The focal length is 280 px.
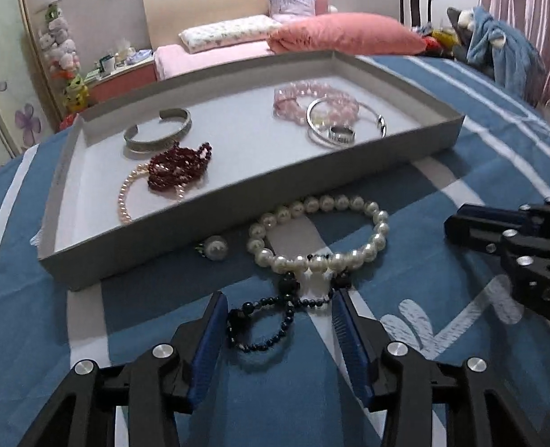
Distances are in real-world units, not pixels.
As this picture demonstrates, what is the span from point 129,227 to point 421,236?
161mm

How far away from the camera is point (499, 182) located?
181 mm

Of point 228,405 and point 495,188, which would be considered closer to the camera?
point 228,405

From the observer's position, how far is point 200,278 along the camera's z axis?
0.454ft

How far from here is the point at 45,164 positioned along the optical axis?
231 millimetres

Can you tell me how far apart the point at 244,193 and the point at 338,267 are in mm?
59

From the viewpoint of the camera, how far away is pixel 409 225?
0.513 ft

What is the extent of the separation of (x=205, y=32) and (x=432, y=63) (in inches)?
61.26

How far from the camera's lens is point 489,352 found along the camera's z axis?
0.099 meters

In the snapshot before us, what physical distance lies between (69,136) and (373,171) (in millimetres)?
259

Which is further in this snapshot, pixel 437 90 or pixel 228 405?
pixel 437 90

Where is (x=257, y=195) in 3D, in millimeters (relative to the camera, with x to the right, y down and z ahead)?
(-9, -14, 145)

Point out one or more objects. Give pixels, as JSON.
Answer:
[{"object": "dark beaded bracelet", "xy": [263, 322]}, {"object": "white pearl bracelet", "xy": [322, 234]}]

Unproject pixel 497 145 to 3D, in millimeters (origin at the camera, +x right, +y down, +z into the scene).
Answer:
(243, -87, 222)

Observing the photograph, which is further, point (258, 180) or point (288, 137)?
point (288, 137)

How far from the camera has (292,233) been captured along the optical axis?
0.156 m

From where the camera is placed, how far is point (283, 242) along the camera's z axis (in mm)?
152

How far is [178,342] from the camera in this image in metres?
0.082
